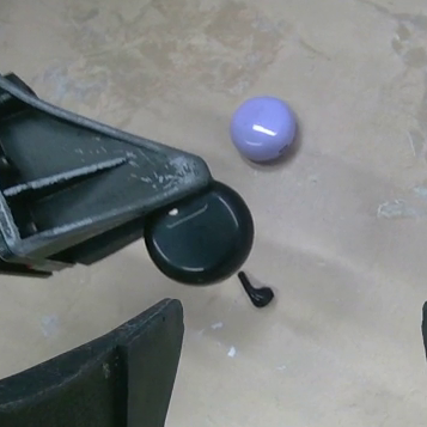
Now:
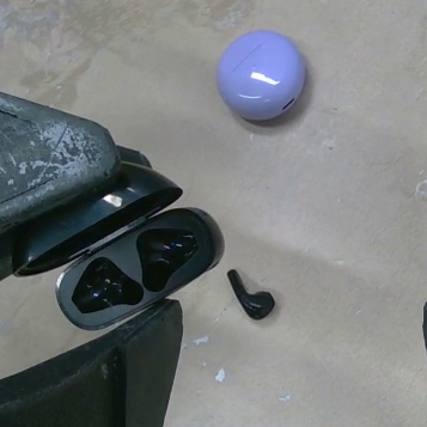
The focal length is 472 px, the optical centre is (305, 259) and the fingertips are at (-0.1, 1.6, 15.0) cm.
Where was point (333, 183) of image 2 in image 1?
[317, 206]
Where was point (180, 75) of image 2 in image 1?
[201, 128]
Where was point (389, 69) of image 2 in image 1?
[357, 124]
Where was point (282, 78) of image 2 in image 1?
[279, 130]
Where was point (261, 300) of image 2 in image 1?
[263, 293]
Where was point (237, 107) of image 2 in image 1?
[245, 151]
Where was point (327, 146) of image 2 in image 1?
[312, 179]
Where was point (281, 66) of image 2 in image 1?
[278, 121]
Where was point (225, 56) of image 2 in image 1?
[237, 114]
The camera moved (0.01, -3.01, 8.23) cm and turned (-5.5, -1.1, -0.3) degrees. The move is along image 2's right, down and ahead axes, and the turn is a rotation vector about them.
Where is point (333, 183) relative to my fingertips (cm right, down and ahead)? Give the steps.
Match in image 1: (317, 206)
Lens distortion: small
Corrected for the turn = (317, 206) rotated by (5.5, 1.1, 0.3) degrees = (327, 160)
Shift in y = 160 - 183 = -23 px
Pixels from centre = 160 - 259 = -99 px
Depth = (focal length * move down - pixels from centre * move ahead) / shift = (472 * (-3.01) - (-99) * 8.23) / (-23) = (-1420.72 - (-814.77)) / (-23) = -605.95 / (-23) = 26.3 cm
Right of the camera = (x - centre x) * depth / focal length = (333 - 305) * 26.3 / 472 = 1.6 cm
Down from the camera = (y - centre y) * depth / focal length = (183 - 259) * 26.3 / 472 = -4.2 cm
From the fingertips = (right, down, depth) - fingertips = (1.6, -4.2, 26.3) - (-0.1, 1.6, 15.0) = (1.7, -5.8, 11.3) cm
Between the fingers? no
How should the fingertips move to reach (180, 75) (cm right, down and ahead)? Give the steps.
Match in image 1: (201, 128)
Lens distortion: small
Corrected for the turn = (201, 128) rotated by (5.5, 1.1, 0.3) degrees = (208, 78)
Shift in x = 208 - 180 = 28 px
Pixels from centre = 208 - 305 = -97 px
Depth = (focal length * move right - pixels from centre * move ahead) / shift = (472 * 0.01 - (-97) * 8.23) / 28 = (4.72 - (-798.31)) / 28 = 803.03 / 28 = 28.7 cm
Right of the camera = (x - centre x) * depth / focal length = (180 - 305) * 28.7 / 472 = -7.6 cm
Down from the camera = (y - centre y) * depth / focal length = (75 - 259) * 28.7 / 472 = -11.2 cm
From the fingertips = (right, down, depth) - fingertips = (-7.6, -11.2, 28.7) - (-0.1, 1.6, 15.0) = (-7.5, -12.8, 13.7) cm
Between the fingers? no
